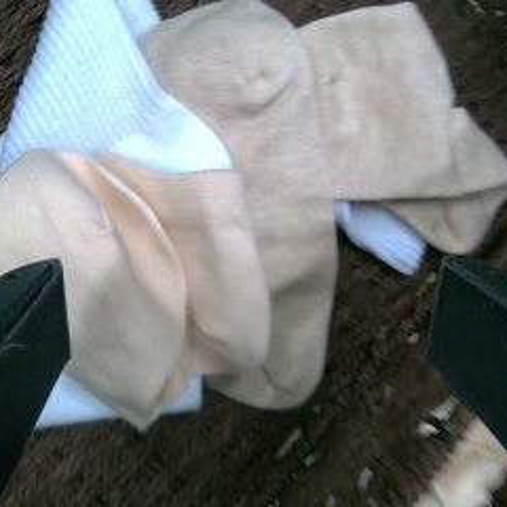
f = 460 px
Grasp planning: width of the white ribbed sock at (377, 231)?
18mm.
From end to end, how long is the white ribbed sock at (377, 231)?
47mm.
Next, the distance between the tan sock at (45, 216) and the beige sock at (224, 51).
92mm.
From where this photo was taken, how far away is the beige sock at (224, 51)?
173mm.
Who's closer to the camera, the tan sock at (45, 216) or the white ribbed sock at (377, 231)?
The tan sock.
